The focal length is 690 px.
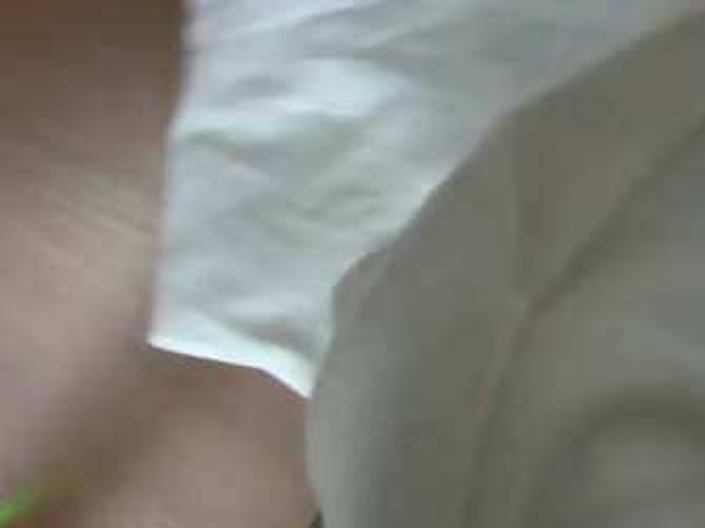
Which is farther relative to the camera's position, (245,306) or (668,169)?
(245,306)

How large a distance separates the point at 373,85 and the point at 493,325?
86 mm

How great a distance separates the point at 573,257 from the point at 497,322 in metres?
0.030

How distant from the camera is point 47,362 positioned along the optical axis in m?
0.388

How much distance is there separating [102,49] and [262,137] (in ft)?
0.285

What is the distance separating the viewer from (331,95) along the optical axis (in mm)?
231

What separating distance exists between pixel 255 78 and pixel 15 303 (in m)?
0.219

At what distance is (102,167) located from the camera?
0.307 meters

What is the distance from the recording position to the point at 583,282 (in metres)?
0.193

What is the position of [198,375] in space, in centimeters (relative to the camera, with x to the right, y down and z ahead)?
(-6.9, 5.0, 32.3)

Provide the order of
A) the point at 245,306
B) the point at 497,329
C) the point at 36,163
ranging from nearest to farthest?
the point at 497,329 → the point at 245,306 → the point at 36,163

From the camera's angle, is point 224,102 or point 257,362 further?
point 257,362

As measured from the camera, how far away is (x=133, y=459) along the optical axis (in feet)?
1.229

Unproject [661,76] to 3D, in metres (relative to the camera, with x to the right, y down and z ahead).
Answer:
(0.081, -0.049, 0.170)

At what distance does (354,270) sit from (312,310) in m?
0.028

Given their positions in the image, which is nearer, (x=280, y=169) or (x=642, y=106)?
(x=642, y=106)

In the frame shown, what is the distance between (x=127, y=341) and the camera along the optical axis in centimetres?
34.4

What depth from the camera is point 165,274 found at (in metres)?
0.296

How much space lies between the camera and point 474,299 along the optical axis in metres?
0.202

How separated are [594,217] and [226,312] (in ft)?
0.515

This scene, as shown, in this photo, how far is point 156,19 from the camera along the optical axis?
26.3 centimetres

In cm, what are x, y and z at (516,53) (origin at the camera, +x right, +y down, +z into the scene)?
(4.8, -6.1, 19.2)

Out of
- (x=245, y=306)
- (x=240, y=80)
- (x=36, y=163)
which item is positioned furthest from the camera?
(x=36, y=163)
